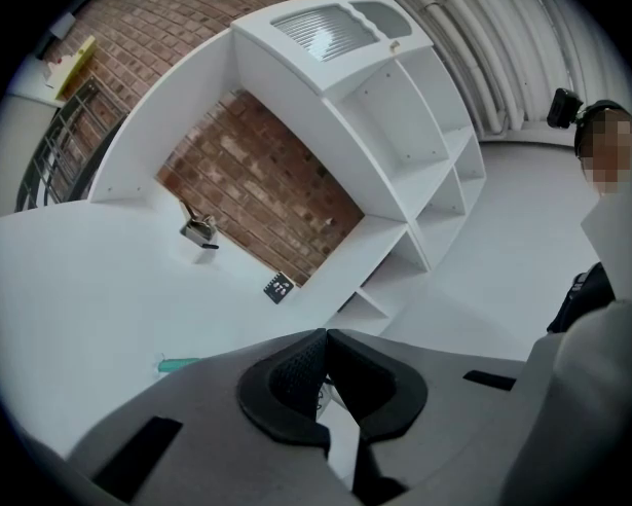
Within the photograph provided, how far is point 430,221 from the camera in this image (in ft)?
2.206

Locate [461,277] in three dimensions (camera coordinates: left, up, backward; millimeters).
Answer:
(-718, -121, -588)

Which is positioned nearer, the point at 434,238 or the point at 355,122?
the point at 355,122

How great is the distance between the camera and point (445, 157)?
0.411m

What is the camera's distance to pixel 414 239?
449mm

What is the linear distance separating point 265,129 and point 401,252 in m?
0.735

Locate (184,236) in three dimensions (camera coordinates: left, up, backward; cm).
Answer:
(34.9, 4.4, -34.4)

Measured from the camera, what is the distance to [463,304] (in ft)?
1.702

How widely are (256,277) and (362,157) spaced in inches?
20.51

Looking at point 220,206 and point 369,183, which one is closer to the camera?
point 369,183

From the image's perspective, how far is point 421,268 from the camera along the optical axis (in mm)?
572

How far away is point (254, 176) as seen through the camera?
0.527 meters

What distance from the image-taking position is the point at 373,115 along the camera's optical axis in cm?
49.1

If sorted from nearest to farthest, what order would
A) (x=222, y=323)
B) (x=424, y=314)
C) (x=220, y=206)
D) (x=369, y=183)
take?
(x=222, y=323) < (x=369, y=183) < (x=220, y=206) < (x=424, y=314)

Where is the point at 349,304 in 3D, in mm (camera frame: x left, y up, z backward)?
(-168, -261, -745)

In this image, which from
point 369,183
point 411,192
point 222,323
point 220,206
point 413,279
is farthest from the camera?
point 413,279

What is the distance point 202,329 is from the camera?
250 millimetres

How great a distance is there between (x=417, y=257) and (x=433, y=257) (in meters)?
0.126

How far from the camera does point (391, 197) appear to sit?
15.34 inches

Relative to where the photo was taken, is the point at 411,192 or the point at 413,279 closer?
the point at 411,192

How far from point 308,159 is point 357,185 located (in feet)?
0.778

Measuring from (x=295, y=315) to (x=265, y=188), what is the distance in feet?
1.601

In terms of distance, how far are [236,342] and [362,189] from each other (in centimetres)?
54.9
